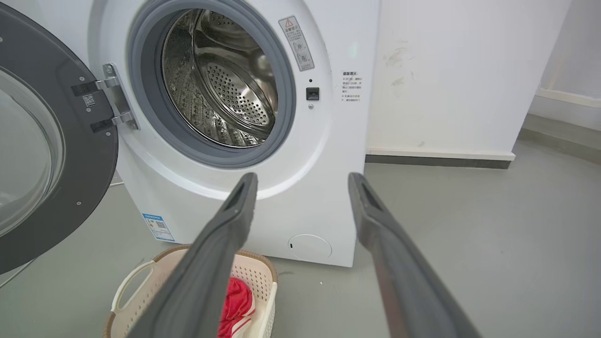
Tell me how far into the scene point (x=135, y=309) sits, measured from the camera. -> Estimated at 468 mm.
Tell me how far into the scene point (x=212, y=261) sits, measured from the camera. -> Estimated at 69 mm.
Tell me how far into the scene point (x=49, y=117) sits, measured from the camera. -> Estimated at 388 mm.
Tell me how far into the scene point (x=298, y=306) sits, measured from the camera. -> Estimated at 574 mm.
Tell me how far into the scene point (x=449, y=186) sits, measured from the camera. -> Estimated at 926 mm.
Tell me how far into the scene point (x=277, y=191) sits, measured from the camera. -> Estimated at 522 mm.
